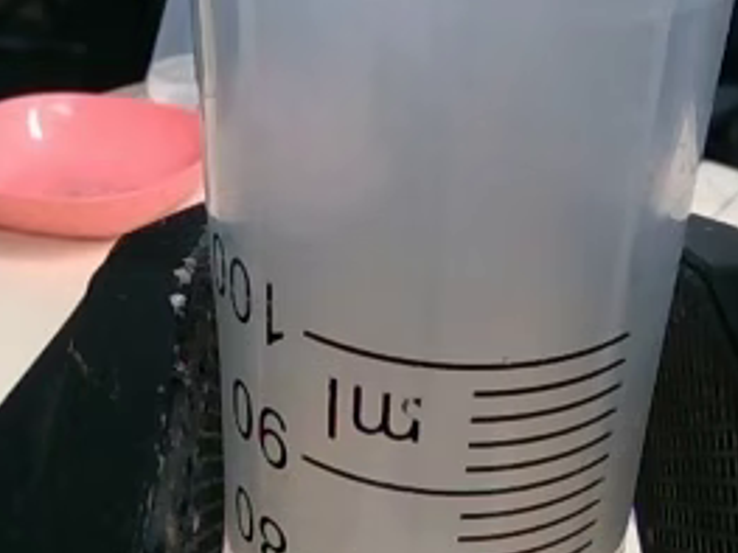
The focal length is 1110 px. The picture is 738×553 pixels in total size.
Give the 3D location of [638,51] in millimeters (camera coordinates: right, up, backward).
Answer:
(16, 13, -67)

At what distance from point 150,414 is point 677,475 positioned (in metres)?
0.039

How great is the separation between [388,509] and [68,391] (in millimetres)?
23

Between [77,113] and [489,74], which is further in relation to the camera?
[77,113]

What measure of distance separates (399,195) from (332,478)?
0.022 meters

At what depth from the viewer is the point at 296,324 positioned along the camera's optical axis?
74 mm

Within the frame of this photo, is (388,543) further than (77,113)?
No

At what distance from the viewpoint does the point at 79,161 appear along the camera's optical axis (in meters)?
0.592

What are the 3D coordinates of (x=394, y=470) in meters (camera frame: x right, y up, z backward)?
(0.001, -0.013, -0.075)

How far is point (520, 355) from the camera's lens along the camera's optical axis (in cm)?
7.2

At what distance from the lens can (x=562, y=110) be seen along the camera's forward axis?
66 mm

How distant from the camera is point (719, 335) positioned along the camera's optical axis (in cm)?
7.6

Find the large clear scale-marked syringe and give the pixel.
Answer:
(467,312)

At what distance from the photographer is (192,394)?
0.249ft

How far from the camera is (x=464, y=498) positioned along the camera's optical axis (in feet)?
0.249

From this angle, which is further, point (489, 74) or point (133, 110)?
point (133, 110)

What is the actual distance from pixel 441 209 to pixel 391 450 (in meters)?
0.017

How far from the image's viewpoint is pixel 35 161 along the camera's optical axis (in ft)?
1.917
